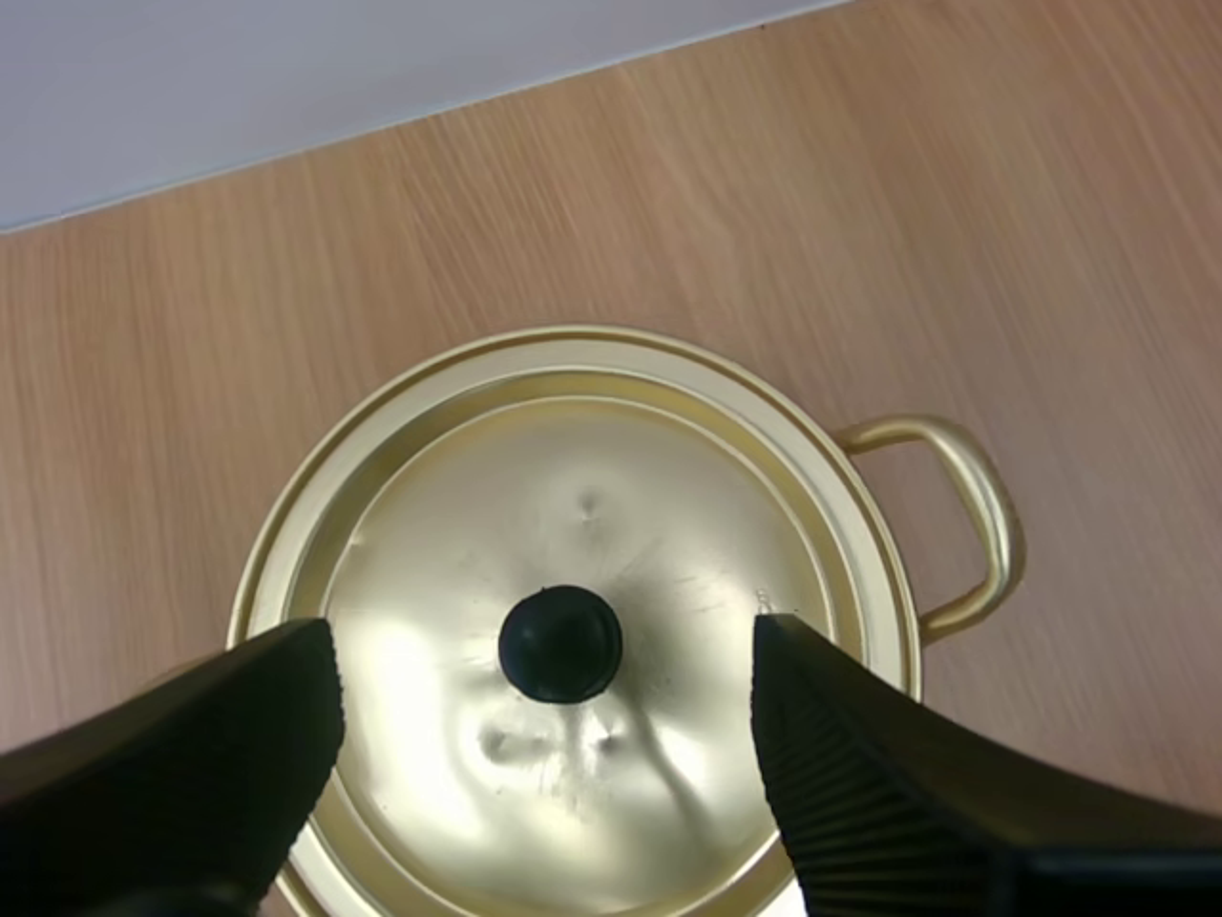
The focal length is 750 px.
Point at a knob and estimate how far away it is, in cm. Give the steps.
Position in the image: (558, 644)
Endpoints: (561, 585), (561, 703)
Apparent size = 703 − 585 = 118 px
Physical size ≈ 2.5 cm
Distance = focal length × physical size / apparent size = 750 × 2.5 / 118 = 15.9 cm
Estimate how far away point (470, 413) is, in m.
0.203
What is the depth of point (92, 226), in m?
0.291
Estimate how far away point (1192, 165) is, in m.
0.280
